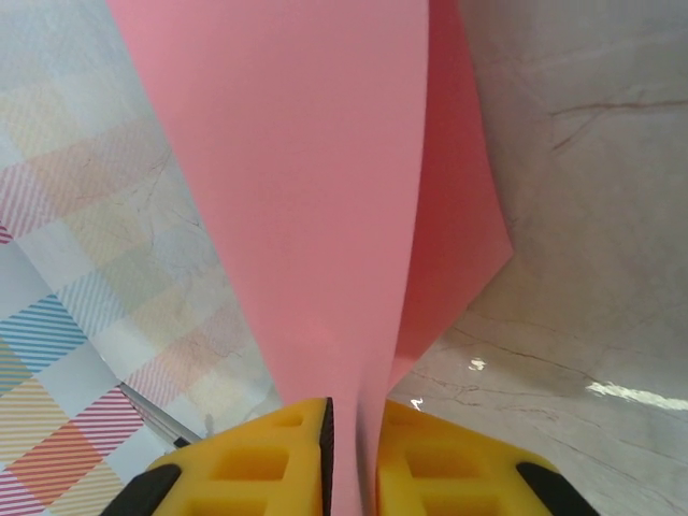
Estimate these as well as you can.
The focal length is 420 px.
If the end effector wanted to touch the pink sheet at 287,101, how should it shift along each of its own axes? Left 1.2cm; up 6.3cm; forward 2.5cm
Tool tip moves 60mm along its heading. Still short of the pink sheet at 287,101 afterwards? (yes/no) No
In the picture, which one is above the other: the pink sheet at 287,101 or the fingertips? The pink sheet at 287,101
